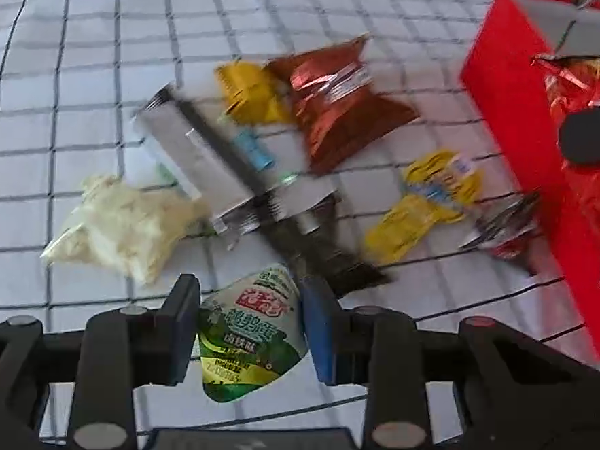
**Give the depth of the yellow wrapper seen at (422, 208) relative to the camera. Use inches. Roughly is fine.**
About 13 in.

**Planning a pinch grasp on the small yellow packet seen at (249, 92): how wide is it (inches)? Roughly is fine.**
Best guess: 2 in.

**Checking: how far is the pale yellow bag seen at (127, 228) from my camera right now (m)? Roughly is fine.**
I'd estimate 0.25 m.

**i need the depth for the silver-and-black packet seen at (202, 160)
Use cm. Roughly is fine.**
I'd say 31 cm.

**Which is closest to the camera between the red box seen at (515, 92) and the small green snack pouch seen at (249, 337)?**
The small green snack pouch, by the look of it.

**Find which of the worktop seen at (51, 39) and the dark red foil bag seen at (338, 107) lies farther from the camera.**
The worktop is farther.

